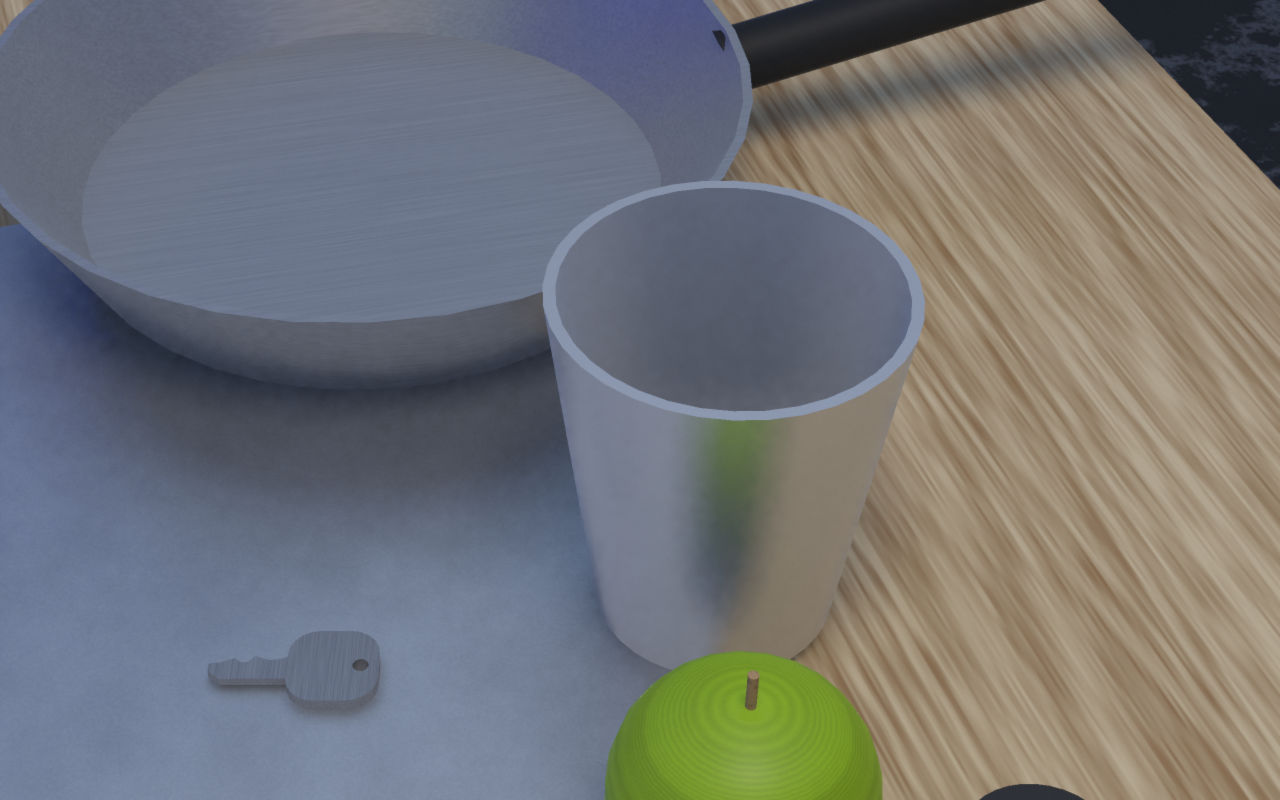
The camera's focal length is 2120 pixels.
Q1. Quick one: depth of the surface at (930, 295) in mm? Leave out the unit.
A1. 662

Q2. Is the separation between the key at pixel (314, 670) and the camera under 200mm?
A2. nope

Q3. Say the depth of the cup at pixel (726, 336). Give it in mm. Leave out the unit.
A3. 551

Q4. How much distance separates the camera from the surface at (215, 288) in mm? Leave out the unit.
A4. 645

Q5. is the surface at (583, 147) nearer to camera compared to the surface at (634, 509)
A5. nope

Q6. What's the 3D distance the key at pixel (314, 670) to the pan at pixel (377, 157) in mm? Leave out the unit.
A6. 222

